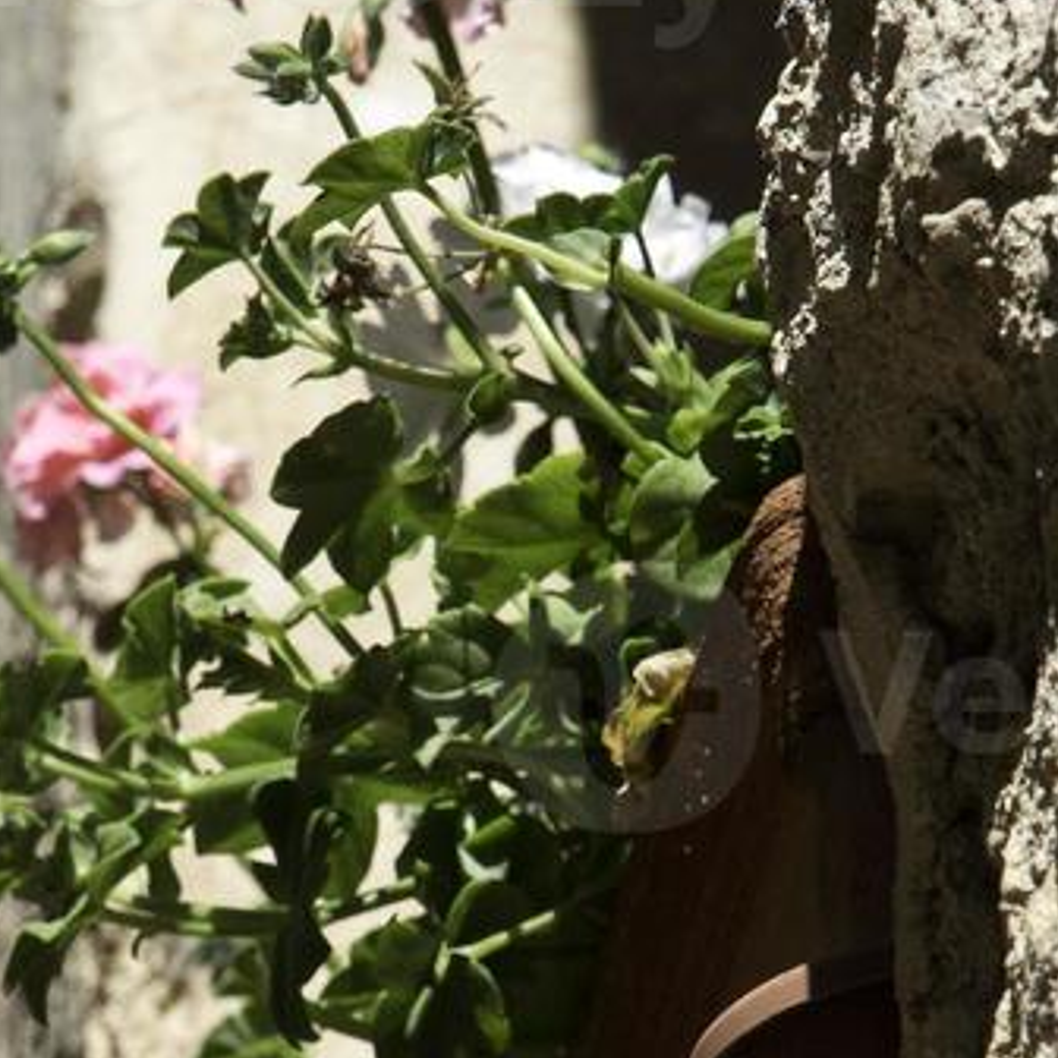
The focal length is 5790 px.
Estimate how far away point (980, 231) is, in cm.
108.4
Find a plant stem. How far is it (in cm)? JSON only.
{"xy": [181, 477], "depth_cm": 125.8}
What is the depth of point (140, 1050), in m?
1.489
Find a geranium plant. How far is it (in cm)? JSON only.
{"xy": [376, 565], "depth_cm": 119.7}
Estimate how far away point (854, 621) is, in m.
1.139
